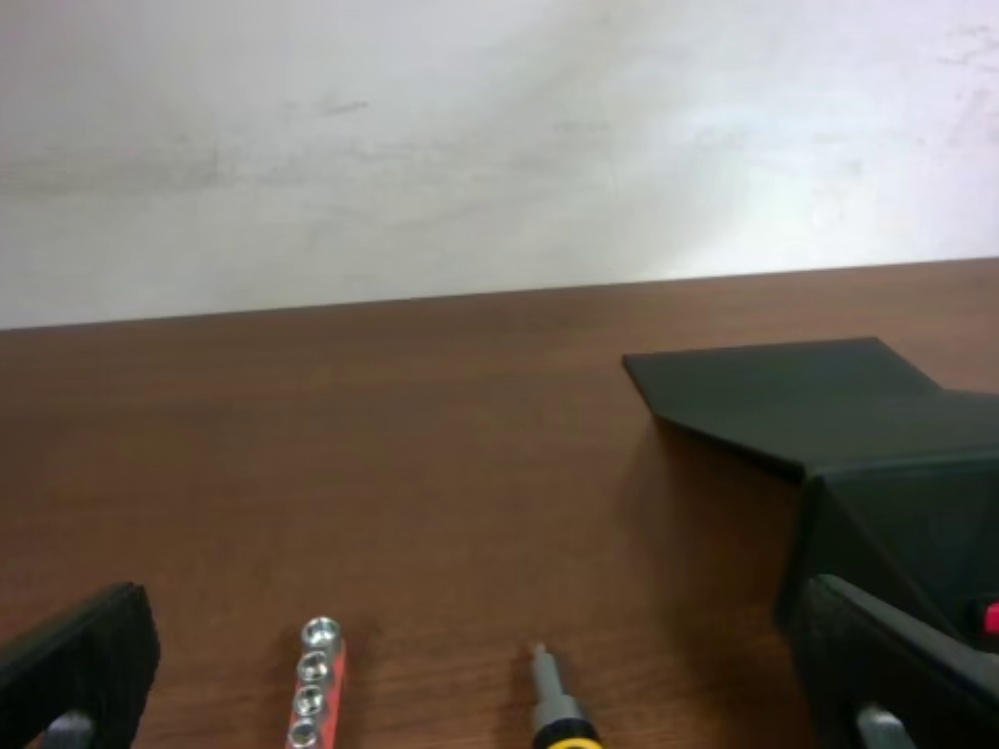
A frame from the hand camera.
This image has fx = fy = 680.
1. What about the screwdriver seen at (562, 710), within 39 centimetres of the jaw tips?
Yes
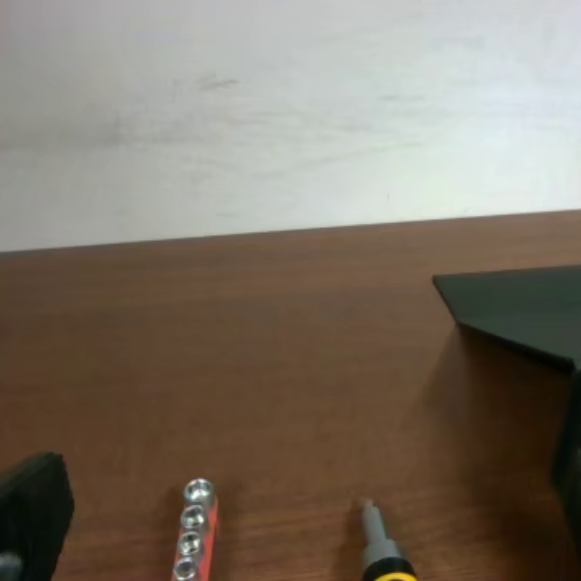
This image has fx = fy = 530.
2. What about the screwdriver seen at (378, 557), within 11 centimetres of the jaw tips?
No
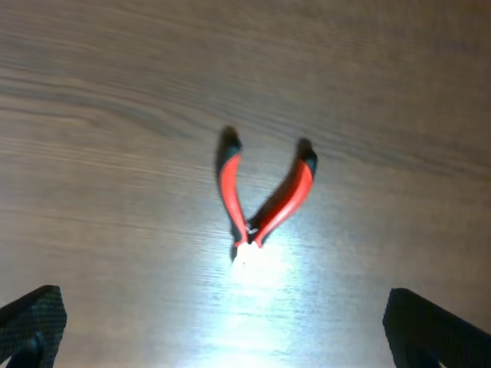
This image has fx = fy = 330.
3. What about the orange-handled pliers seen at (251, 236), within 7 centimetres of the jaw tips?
No
